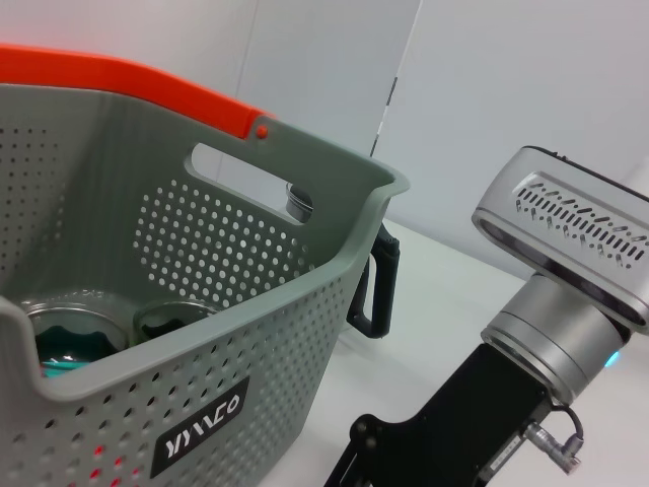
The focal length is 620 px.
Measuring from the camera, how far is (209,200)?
18.29 inches

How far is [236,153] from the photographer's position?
445 mm

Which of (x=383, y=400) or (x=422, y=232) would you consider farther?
(x=422, y=232)

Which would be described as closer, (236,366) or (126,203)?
(236,366)

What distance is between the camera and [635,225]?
27.3cm

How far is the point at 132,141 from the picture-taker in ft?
1.530

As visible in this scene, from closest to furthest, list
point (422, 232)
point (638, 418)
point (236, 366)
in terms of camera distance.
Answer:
point (236, 366)
point (638, 418)
point (422, 232)

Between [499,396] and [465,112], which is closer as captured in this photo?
[499,396]

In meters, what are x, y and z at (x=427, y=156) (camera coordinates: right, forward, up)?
(0.168, 0.950, 0.139)

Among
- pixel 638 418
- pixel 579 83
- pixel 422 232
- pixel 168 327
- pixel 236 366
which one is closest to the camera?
pixel 236 366

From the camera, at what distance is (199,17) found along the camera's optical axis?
1.733ft

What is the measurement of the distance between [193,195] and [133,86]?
0.089 m

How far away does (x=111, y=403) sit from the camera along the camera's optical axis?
0.656ft

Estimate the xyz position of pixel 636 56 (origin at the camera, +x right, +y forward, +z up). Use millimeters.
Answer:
(412, 808, 248)

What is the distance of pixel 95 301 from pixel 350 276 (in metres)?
0.246

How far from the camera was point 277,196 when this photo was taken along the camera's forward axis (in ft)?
2.546

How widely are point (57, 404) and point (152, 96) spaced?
32.5 centimetres

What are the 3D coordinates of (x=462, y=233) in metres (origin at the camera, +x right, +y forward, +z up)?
(0.223, 0.952, 0.021)

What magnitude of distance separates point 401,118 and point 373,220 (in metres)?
0.669

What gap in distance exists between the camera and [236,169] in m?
0.669

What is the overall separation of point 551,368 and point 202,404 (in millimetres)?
161

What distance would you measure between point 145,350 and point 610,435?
496 mm

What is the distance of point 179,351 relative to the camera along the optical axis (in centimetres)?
20.5
